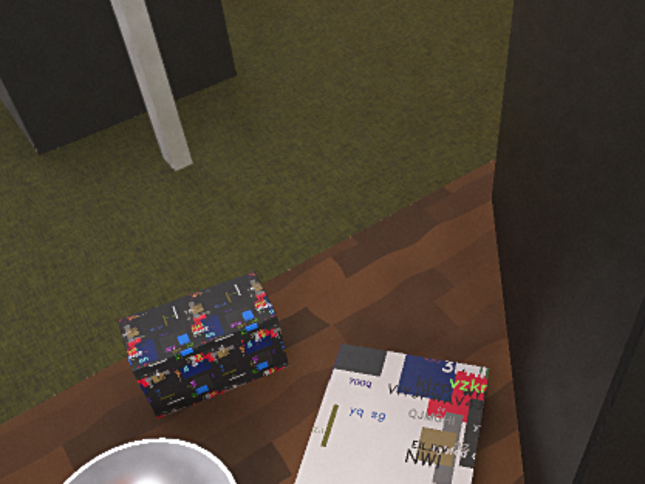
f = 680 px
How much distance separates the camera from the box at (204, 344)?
58.5 cm
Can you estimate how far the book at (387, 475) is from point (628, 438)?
23.8 cm
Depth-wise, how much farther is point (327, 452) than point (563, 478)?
15.1 cm
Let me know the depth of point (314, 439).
56.0 cm
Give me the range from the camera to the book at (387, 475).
52.9 cm
